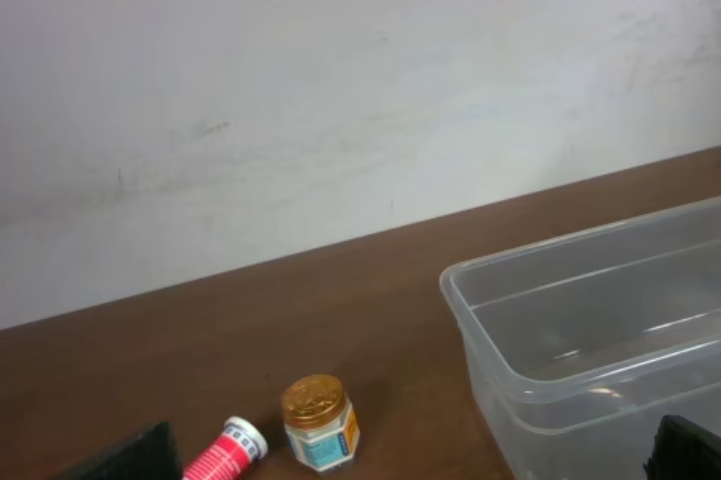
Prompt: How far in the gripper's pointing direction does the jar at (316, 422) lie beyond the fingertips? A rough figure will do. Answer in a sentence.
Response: Moving straight along its axis, the tool tip reaches the level of the jar at (316, 422) after 15 centimeters.

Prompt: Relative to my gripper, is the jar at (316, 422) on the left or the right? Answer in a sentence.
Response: Horizontally, the jar at (316, 422) is offset from the gripper to the left.

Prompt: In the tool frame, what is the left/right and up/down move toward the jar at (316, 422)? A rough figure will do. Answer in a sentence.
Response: The alignment correction needed for the jar at (316, 422) in the gripper's own frame is 6 centimeters to the left and 14 centimeters down.

